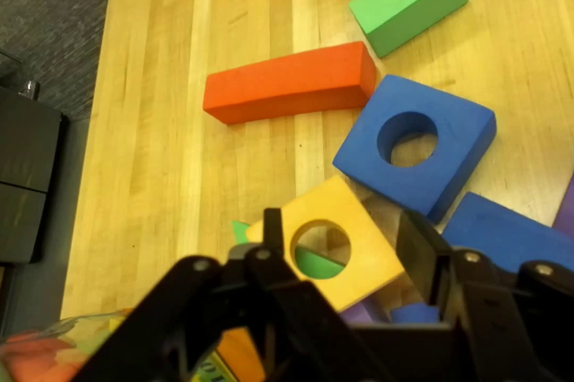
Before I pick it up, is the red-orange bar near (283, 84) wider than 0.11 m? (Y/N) N.
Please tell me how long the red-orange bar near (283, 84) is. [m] About 0.156 m.
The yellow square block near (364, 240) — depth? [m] About 0.235 m.
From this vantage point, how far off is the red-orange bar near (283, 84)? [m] About 0.319 m.
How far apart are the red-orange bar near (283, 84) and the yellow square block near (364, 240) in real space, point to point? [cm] About 15.2 cm.
